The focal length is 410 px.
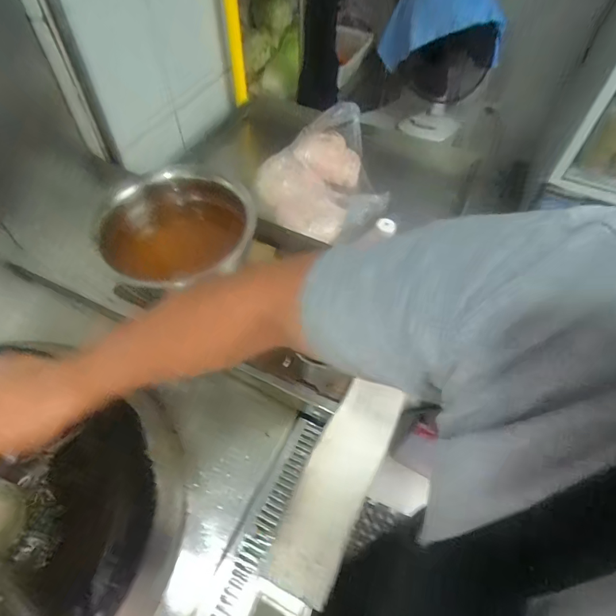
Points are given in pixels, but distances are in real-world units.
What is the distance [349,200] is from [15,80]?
27.80 inches

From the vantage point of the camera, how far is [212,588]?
61.4cm

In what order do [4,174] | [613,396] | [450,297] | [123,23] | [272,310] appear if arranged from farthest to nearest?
[123,23], [4,174], [272,310], [450,297], [613,396]

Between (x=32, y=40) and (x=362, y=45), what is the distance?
1.65 meters

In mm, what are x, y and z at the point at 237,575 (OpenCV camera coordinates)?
(-106, 404, 624)

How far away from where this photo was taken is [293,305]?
1.178 feet

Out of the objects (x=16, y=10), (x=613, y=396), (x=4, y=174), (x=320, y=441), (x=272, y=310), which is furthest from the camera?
(x=4, y=174)

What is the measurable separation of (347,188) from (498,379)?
0.92m

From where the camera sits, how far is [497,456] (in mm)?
205

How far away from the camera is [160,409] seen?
0.72 m

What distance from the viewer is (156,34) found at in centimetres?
116.6

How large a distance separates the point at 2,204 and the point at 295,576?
0.88m

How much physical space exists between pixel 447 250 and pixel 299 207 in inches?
29.16

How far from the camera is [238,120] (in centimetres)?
133.8

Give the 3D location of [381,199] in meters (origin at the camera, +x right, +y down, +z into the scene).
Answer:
(0.176, -0.258, 0.983)

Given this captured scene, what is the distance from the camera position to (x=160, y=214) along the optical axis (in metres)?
0.77

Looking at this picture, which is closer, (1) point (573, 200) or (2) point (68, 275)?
(2) point (68, 275)

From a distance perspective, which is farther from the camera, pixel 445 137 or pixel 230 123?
pixel 445 137

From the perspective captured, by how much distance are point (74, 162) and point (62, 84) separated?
6.11 inches

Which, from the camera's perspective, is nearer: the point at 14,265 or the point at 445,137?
the point at 14,265

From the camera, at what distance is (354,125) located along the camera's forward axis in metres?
1.04

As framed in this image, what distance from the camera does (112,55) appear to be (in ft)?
4.18

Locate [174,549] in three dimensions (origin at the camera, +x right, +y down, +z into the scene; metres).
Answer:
(-0.206, 0.373, 0.640)
